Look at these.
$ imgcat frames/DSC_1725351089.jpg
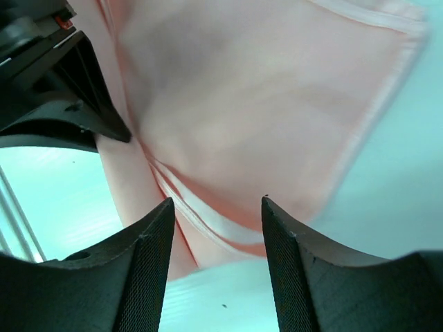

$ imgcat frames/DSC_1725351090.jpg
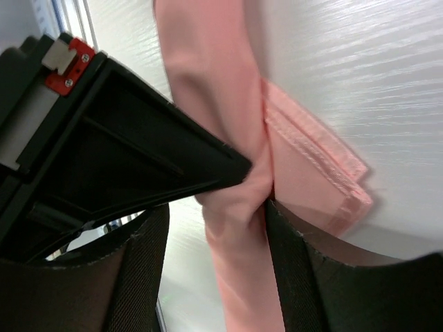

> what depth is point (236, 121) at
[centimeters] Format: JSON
{"answer_cm": 13.1}
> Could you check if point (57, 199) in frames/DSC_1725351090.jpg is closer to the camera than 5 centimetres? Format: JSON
{"answer": false}
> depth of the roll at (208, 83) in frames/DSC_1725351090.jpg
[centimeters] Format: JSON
{"answer_cm": 12.6}
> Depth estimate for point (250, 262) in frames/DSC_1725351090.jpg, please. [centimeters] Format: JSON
{"answer_cm": 15.2}
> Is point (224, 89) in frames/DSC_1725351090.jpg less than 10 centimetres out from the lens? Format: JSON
{"answer": false}
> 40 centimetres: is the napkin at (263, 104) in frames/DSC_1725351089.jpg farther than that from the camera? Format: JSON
{"answer": false}
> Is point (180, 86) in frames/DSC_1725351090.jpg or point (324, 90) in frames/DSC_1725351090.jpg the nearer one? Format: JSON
{"answer": "point (324, 90) in frames/DSC_1725351090.jpg"}
